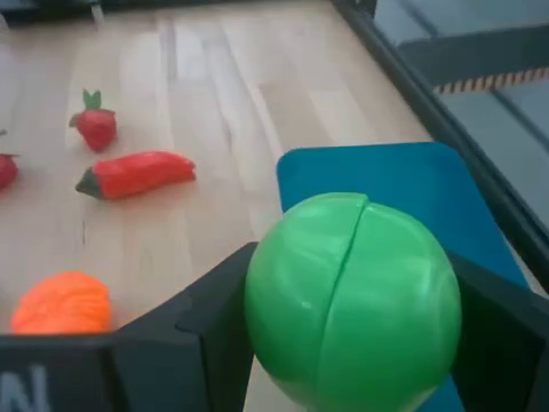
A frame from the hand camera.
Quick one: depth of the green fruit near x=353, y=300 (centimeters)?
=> 6.8 centimeters
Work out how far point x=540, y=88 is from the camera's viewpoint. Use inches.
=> 74.8 inches
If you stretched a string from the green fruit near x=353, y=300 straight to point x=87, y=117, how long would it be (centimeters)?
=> 32.7 centimeters
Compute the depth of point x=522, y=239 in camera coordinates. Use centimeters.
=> 27.6 centimeters
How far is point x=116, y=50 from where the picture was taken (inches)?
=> 17.2 inches
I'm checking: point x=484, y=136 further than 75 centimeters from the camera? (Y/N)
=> Y
